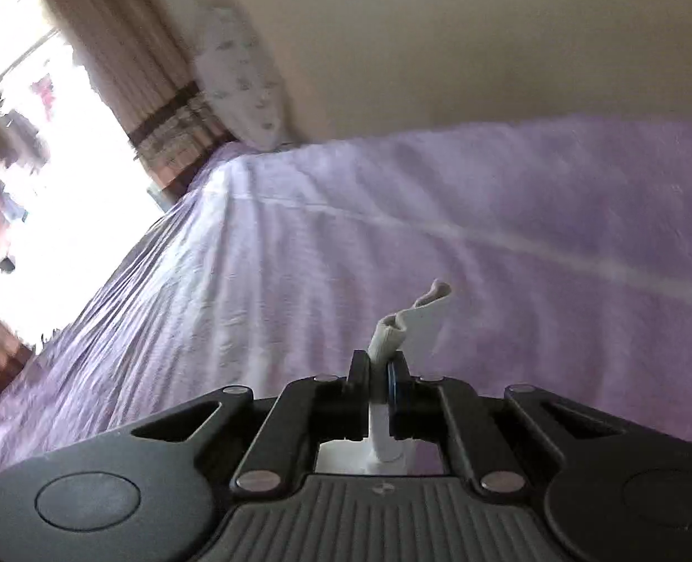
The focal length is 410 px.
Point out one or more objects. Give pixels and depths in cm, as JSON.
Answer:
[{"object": "curtain", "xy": [119, 58], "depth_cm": 137.2}]

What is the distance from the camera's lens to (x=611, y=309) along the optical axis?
0.17 meters

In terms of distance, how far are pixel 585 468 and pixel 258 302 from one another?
384 millimetres

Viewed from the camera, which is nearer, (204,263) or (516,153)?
(516,153)

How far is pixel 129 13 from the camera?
4.261 feet

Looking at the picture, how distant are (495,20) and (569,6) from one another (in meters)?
0.18

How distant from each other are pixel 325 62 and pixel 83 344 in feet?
3.60

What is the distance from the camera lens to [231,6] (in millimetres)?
1252

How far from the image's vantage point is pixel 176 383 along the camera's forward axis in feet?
1.37

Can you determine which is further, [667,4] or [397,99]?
[397,99]

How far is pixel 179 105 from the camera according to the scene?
1.63 metres

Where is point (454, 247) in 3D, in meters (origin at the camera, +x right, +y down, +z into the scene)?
(0.074, -0.023, 0.277)

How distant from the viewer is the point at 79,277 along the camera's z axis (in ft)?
7.07

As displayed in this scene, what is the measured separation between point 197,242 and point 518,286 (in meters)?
0.71

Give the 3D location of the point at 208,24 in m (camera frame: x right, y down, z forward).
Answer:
(-0.598, -1.043, 1.406)

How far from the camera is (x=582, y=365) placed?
0.548 ft

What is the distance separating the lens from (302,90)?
4.679ft

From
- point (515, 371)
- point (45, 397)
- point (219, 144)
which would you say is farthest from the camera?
point (219, 144)
